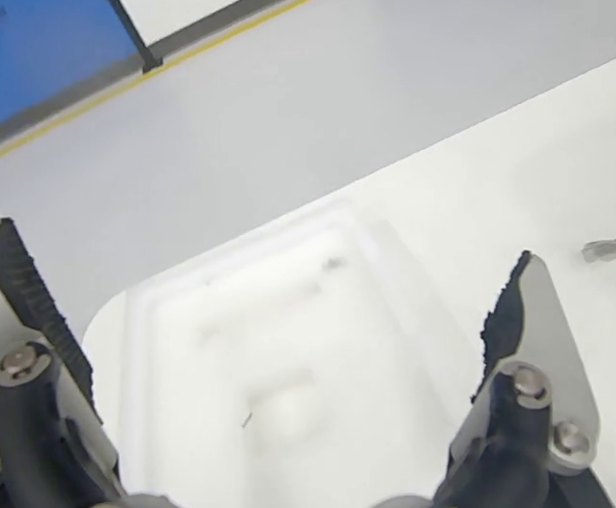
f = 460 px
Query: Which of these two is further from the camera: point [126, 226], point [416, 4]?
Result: point [416, 4]
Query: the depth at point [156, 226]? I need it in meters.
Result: 1.65 metres
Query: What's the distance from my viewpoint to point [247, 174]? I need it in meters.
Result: 1.68 metres
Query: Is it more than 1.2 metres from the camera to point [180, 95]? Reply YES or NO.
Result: YES
